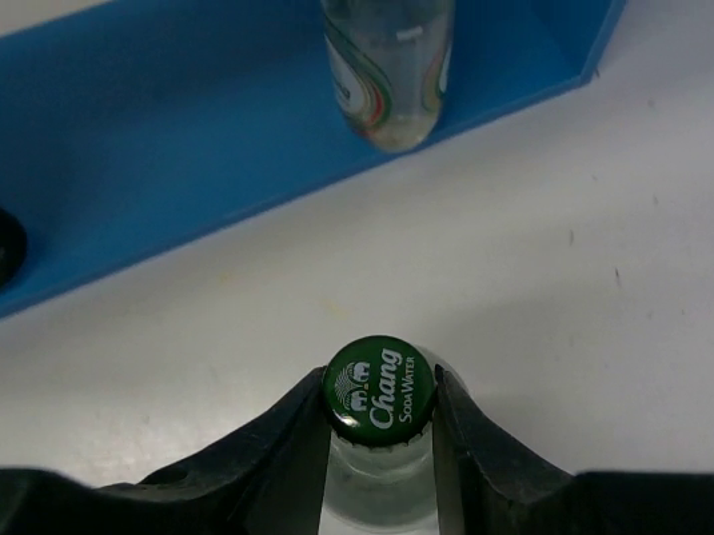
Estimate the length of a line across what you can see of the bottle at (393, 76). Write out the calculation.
Real span ≈ 5.9 cm
Endpoints: (334, 76), (446, 76)
Apparent span = 446 - 334 = 112 px
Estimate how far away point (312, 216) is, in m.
0.327
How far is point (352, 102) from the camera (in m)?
0.287
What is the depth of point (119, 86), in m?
0.346
